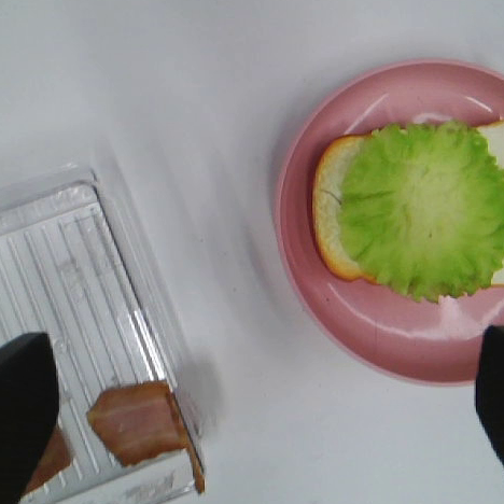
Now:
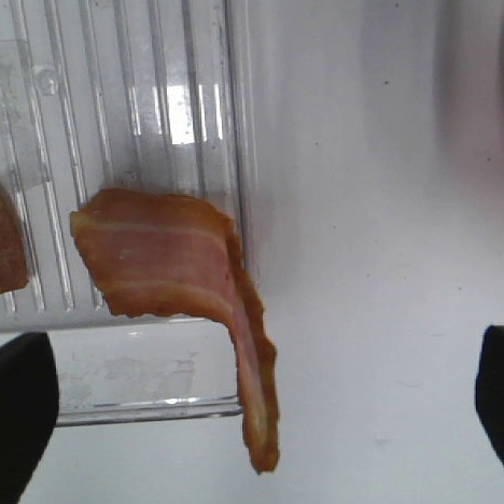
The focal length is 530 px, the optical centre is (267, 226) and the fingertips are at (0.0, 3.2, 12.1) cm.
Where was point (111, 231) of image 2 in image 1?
[110, 416]
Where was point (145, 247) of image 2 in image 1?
[132, 419]
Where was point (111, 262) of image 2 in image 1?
[115, 434]
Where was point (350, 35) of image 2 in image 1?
[208, 272]
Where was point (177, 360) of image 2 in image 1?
[164, 477]
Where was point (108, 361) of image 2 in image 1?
[125, 490]
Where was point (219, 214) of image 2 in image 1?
[164, 386]
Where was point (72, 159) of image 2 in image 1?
[81, 383]
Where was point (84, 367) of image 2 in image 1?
[113, 498]
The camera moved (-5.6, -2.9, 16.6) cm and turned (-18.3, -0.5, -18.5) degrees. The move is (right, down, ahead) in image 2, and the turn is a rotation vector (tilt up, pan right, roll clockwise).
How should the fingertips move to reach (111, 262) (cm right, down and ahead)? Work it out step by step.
Same point in image 1: (115, 434)
Lens distortion: small
Corrected for the turn = (115, 434) rotated by (18.3, 0.5, 18.5) degrees = (99, 204)
Disparity in y = 204 - 262 = -58 px
Pixels from centre = 204 - 226 = -22 px
Depth = (focal length * move down - pixels from centre * move ahead) / disparity = (530 * (-2.9) - (-22) * 16.6) / (-58) = (-1537 - (-365.2)) / (-58) = -1171.8 / (-58) = 20.2 cm
Right of the camera = (x - centre x) * depth / focal length = (111 - 267) * 20.2 / 530 = -5.9 cm
Down from the camera = (y - centre y) * depth / focal length = (262 - 226) * 20.2 / 530 = 1.4 cm
From the fingertips = (right, down, depth) - fingertips = (-5.9, 1.4, 20.2) - (0.0, 3.2, 12.1) = (-5.9, -1.8, 8.1) cm
Between the fingers? no
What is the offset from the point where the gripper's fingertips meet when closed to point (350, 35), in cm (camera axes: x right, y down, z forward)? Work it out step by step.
Same point in image 1: (208, 272)
Lens distortion: small
Corrected for the turn = (208, 272) rotated by (18.3, 0.5, 18.5) degrees = (227, 82)
Disparity in x = 227 - 350 = -123 px
Pixels from centre = 227 - 267 = -40 px
Depth = (focal length * move right - pixels from centre * move ahead) / disparity = (530 * (-5.6) - (-40) * 16.6) / (-123) = (-2968 - (-664)) / (-123) = -2304 / (-123) = 18.7 cm
Right of the camera = (x - centre x) * depth / focal length = (350 - 267) * 18.7 / 530 = 2.9 cm
Down from the camera = (y - centre y) * depth / focal length = (35 - 226) * 18.7 / 530 = -6.7 cm
From the fingertips = (right, down, depth) - fingertips = (2.9, -6.7, 18.7) - (0.0, 3.2, 12.1) = (2.9, -9.9, 6.6) cm
Between the fingers? no
